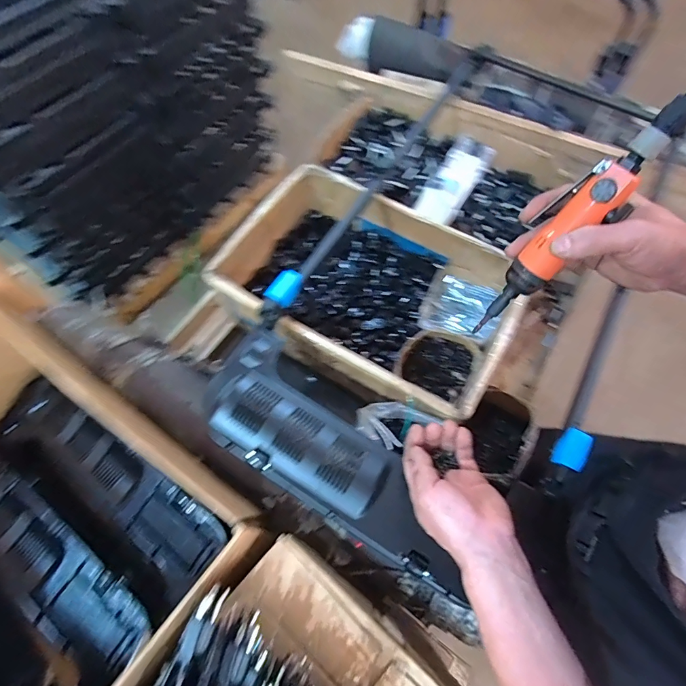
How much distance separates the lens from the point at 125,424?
51.3 cm

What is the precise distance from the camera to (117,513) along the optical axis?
63.5 centimetres

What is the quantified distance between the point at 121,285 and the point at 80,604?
1.278 metres

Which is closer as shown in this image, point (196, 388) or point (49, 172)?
point (196, 388)

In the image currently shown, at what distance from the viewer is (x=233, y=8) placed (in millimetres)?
1421

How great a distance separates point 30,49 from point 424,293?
3.600ft

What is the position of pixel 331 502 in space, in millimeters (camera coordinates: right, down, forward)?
(-14, 202, 503)

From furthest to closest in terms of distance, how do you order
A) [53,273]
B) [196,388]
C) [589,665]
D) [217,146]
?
[217,146] → [53,273] → [196,388] → [589,665]

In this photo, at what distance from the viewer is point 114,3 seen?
98.6cm

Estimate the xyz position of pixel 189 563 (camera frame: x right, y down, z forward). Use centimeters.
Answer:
(-23.4, 33.6, 61.3)

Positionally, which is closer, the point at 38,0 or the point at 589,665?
the point at 589,665

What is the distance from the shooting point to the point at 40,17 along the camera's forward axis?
929 millimetres

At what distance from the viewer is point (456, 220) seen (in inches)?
35.30

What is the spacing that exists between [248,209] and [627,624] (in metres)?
1.832

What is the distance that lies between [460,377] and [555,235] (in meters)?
0.412

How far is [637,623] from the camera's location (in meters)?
0.315

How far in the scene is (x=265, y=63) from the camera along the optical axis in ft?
5.090

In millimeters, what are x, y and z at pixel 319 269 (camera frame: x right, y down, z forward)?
(-49, -156, 838)

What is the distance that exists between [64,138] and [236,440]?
1112mm

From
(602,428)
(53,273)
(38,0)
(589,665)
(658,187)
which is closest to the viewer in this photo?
(589,665)

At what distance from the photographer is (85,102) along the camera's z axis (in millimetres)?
1092

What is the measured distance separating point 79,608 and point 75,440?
0.835 ft

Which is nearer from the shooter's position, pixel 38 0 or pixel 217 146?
pixel 38 0
